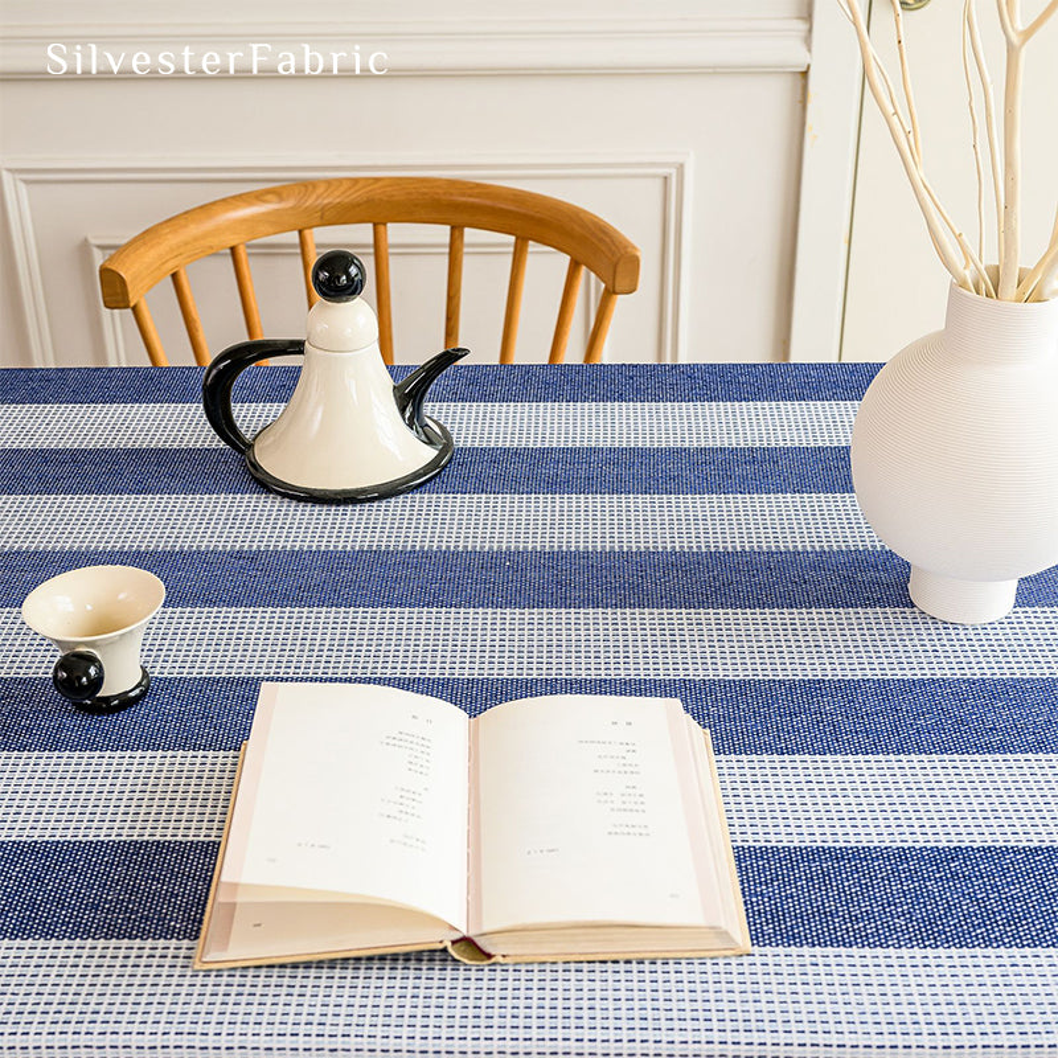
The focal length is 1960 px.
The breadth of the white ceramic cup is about nine centimetres.
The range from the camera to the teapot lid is one hundred thirty-eight centimetres.
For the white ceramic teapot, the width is eighteen centimetres.
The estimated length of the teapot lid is seven centimetres.
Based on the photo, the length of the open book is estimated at twenty-seven centimetres.
